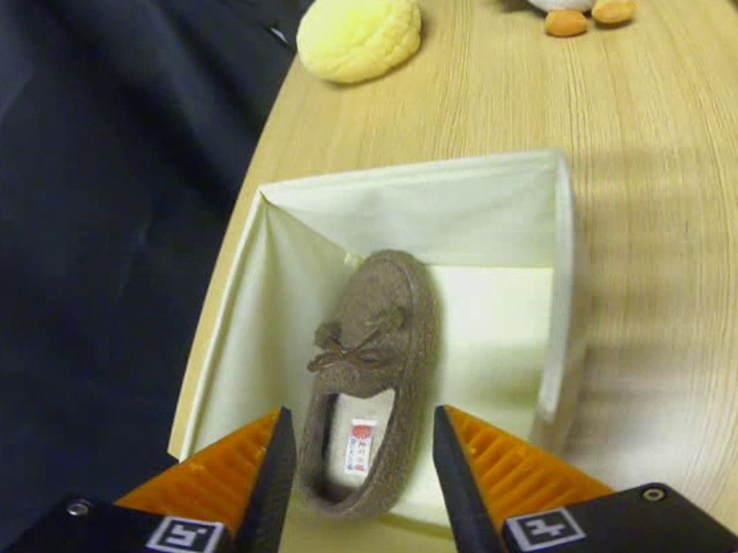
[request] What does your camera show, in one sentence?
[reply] My gripper is positioned over an open off-white box holding a single brown slipper on a wood-grain table.
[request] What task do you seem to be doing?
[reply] Picking up or placing a slipper
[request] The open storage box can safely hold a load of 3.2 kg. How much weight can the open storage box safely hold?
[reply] The open storage box can safely hold 3.2 kg.
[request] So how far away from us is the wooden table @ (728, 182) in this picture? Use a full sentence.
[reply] Looking through the camera, the wooden table @ (728, 182) is about 259 mm away.
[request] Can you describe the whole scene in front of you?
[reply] A brown slipper with a bow lies inside an open cream-coloured box on a light wooden table, with my two orange-and-black gripper fingers in the foreground. Behind the box are a yellow, bumpy, rounded object and part of something with orange feet. Dark fabric fills the left side of the view.
